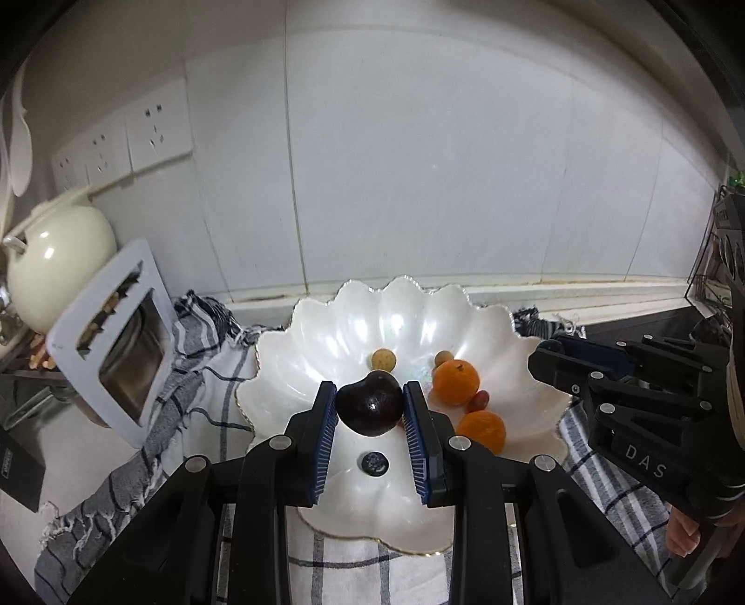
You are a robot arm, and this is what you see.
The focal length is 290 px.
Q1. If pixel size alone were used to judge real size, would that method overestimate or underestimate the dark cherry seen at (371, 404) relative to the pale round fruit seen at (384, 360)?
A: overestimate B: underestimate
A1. A: overestimate

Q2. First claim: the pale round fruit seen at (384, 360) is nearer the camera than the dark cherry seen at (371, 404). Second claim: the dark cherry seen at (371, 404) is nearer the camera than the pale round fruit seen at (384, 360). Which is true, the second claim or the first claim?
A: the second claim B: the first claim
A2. A: the second claim

